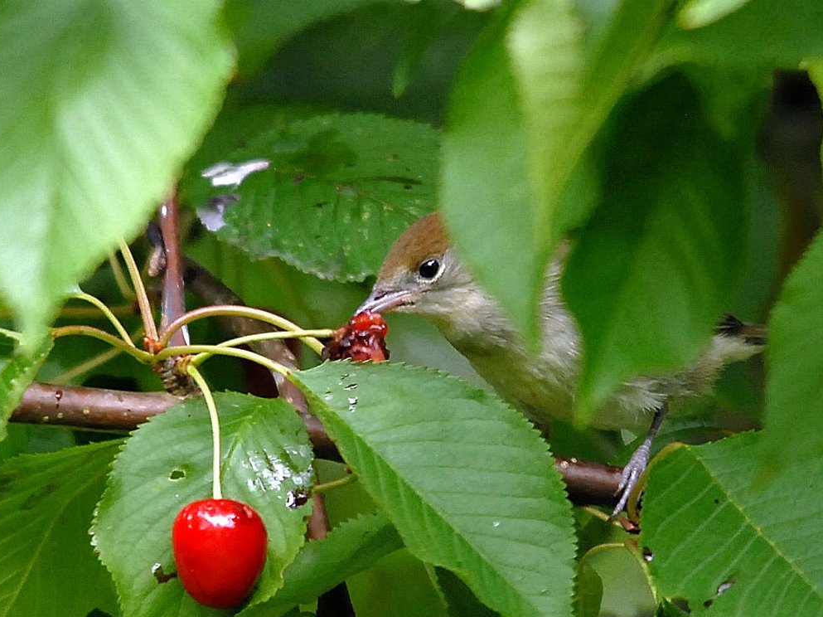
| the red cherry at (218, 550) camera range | 41.7 cm |
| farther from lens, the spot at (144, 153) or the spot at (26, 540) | the spot at (26, 540) |
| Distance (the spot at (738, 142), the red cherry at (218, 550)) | 16.0 cm |
